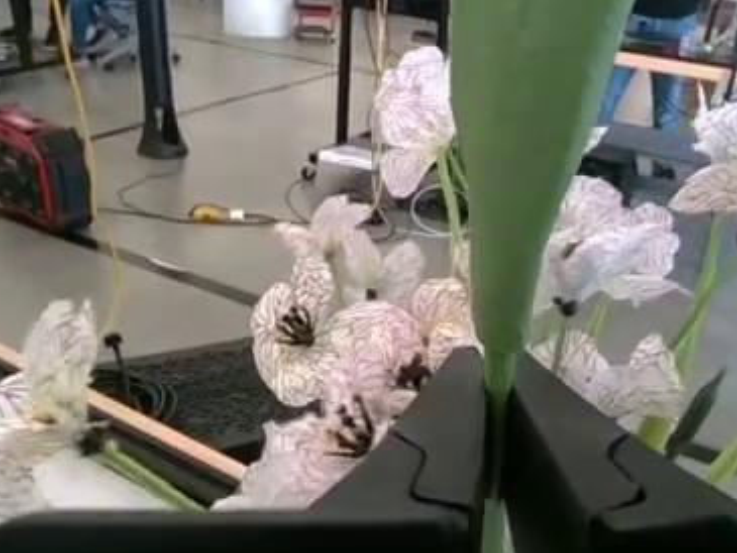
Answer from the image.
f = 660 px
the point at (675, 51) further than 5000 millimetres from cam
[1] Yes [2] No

2

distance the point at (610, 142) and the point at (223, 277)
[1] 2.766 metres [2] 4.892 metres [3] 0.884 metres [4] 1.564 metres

4

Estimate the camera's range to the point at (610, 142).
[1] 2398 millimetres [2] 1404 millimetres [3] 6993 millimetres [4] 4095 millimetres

1

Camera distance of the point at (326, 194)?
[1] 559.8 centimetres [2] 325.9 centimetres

2

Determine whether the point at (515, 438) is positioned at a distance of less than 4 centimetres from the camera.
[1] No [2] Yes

1

